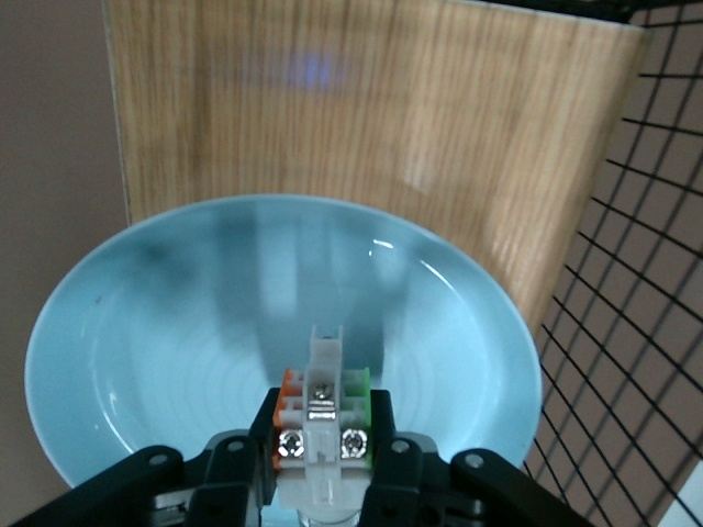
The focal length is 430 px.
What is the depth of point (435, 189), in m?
0.141
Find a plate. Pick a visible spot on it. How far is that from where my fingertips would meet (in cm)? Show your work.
Where the fingertips would meet: pixel (328, 429), depth ≈ 16.4 cm
Plate: pixel (162, 343), depth ≈ 16.0 cm
Ahead = object depth − fingertip depth = 16.0 − 16.4 = -0.4 cm
Right of the fingertips ≈ -6.3 cm
Down from the fingertips ≈ -3.4 cm
Distance = √(ahead² + right² + down²) = √((-0.4)² + (-6.3)² + (-3.4)²) = 7.2 cm
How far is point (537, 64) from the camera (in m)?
0.125
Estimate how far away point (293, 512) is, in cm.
20.0
